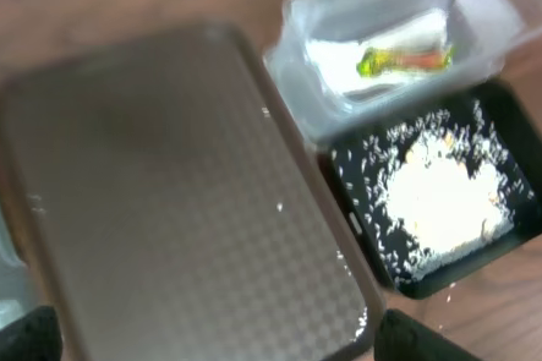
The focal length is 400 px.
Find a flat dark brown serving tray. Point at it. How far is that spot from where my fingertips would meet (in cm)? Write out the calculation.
Where the fingertips would meet: at (215, 328), depth ≈ 9.5 cm
Flat dark brown serving tray: at (168, 212), depth ≈ 40.6 cm
Ahead = object depth - fingertip depth = 40.6 - 9.5 = 31.1 cm
Right of the fingertips ≈ -5.2 cm
Down from the fingertips ≈ -0.9 cm
Straight-line distance = √(ahead² + right² + down²) = √(31.1² + (-5.2)² + (-0.9)²) = 31.5 cm
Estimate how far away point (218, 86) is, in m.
0.454
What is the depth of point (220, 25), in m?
0.473
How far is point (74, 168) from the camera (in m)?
0.402
